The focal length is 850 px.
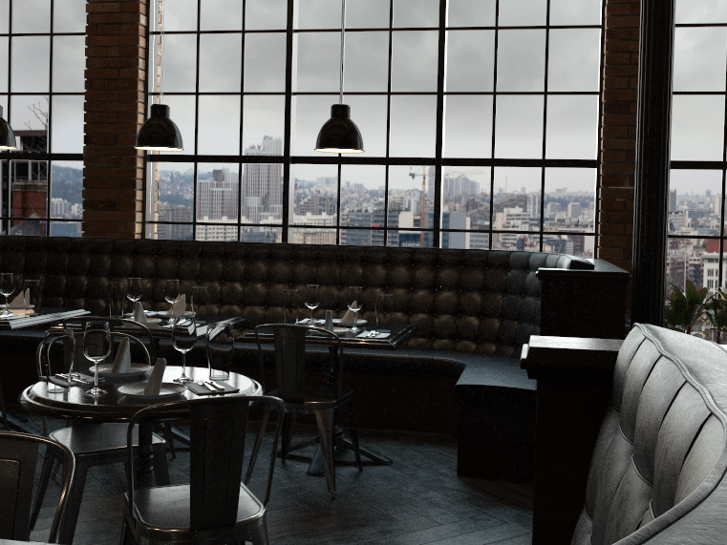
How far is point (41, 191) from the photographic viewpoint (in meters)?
7.36

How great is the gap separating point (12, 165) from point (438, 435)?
14.6ft

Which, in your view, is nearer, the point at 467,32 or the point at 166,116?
the point at 166,116

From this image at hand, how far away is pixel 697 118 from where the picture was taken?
6.21 m

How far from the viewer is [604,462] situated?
1.25 metres

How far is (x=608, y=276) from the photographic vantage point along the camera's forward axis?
14.0 ft

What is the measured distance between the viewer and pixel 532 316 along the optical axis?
5.55 m

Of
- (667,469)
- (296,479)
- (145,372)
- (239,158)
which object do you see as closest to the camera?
(667,469)

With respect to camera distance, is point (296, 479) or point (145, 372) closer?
point (145, 372)

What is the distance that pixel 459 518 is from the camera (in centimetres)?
398

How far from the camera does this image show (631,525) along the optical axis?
0.95 metres

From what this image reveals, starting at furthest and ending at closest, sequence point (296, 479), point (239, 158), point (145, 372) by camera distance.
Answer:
point (239, 158)
point (296, 479)
point (145, 372)

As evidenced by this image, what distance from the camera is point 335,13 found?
6.74 metres

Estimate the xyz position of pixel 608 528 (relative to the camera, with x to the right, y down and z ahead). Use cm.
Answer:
(31, 32, 107)

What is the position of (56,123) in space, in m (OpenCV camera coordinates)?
(-2.62, -1.27, 7.29)

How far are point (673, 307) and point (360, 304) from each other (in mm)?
2489

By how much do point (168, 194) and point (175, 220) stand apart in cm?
22

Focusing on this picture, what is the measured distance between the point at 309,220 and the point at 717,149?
10.5 ft

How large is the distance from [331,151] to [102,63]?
9.68 feet

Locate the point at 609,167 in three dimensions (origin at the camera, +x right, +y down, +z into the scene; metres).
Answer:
(1.82, -0.77, 6.16)

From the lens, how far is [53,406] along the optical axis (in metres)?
2.81

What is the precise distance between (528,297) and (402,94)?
6.70 ft

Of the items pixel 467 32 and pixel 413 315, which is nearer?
pixel 413 315
